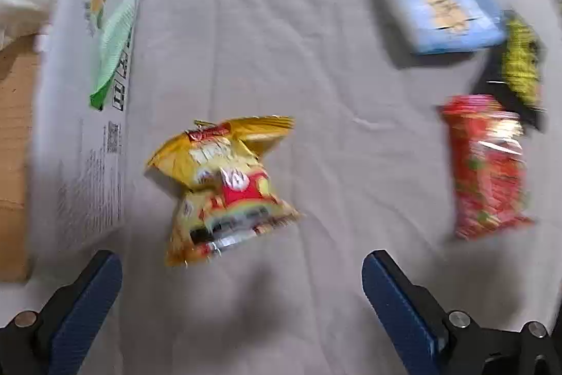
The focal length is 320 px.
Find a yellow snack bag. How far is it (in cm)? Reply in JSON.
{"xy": [228, 204], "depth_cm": 15.1}
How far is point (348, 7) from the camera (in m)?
0.191
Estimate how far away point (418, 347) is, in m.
0.063
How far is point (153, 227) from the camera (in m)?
0.186
